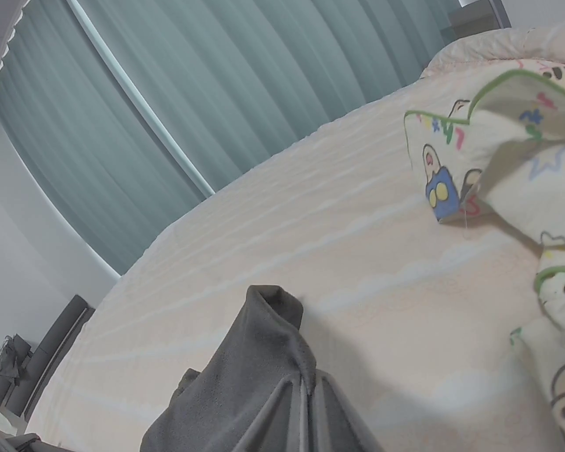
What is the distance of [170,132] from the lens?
130.7 cm

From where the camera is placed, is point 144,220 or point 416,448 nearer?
point 416,448

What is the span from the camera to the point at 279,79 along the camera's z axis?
1.096m

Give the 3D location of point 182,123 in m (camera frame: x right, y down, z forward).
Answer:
(-0.598, -0.616, 1.272)

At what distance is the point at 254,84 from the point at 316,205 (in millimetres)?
1121

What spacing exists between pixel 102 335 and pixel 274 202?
540mm

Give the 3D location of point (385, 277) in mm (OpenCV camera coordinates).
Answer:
(67, 32, 136)

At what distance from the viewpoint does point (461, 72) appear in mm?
483

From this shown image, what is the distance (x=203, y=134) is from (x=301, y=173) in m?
1.061

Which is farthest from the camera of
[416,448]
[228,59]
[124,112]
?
[124,112]

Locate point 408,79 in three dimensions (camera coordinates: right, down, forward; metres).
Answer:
(0.636, -0.792, 0.995)

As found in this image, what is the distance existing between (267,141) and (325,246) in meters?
1.183

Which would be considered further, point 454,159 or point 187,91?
point 187,91

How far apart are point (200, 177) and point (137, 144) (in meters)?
0.507

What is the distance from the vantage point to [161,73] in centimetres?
112.1

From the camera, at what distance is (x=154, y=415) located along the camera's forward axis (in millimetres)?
147

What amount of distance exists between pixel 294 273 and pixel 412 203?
0.121 metres

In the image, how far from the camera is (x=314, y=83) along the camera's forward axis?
108.2 cm

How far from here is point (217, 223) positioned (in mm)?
544

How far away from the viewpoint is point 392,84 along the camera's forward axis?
40.32 inches

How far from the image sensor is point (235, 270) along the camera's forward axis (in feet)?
0.907

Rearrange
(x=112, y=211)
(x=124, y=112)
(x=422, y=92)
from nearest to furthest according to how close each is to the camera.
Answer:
(x=422, y=92)
(x=124, y=112)
(x=112, y=211)
